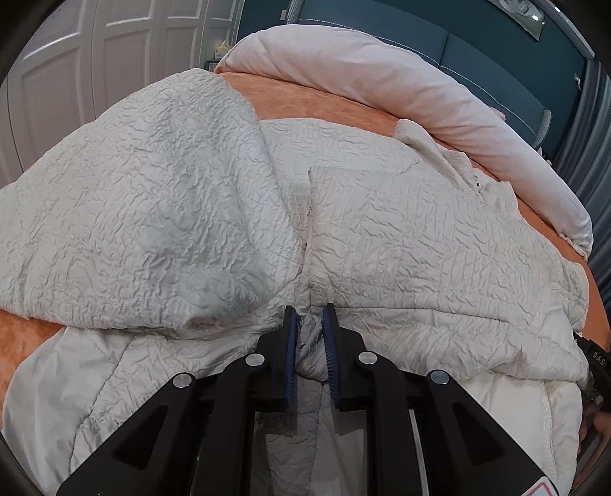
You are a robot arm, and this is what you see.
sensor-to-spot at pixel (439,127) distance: 50.1 cm
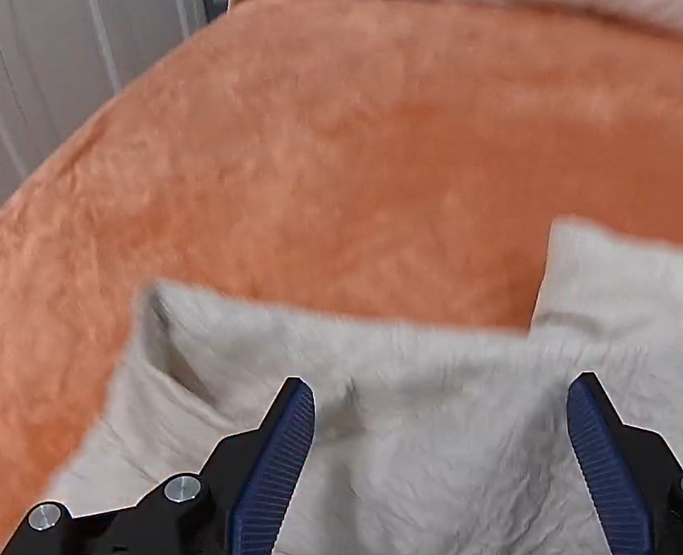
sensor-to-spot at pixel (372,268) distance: 31.6 cm
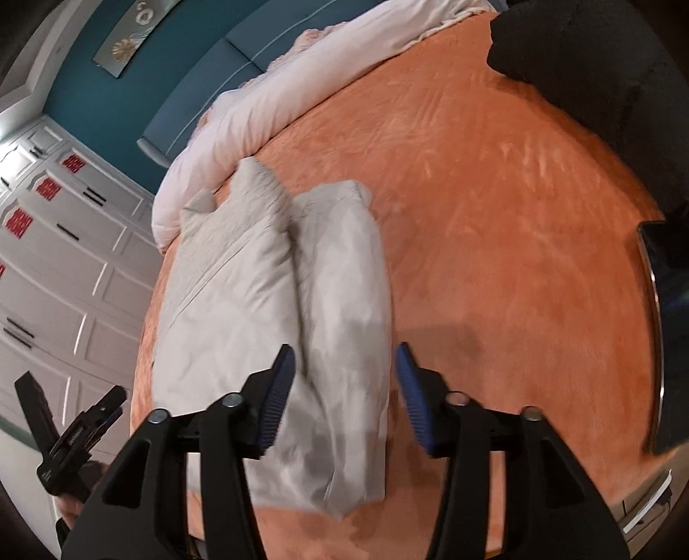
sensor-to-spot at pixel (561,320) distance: 14.1 cm
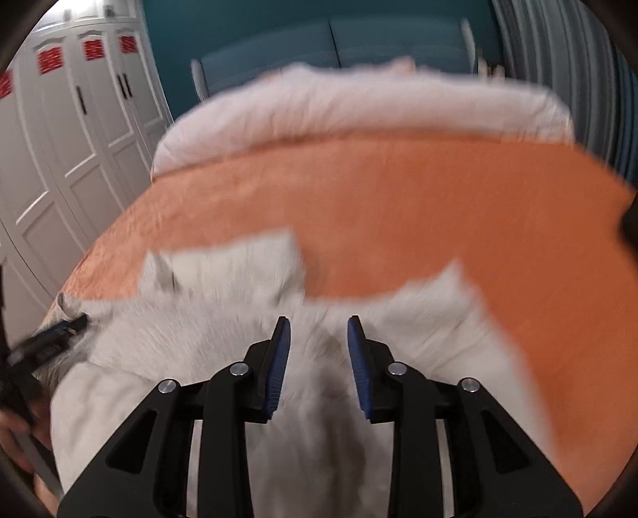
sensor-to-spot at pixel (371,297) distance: 23.0 cm
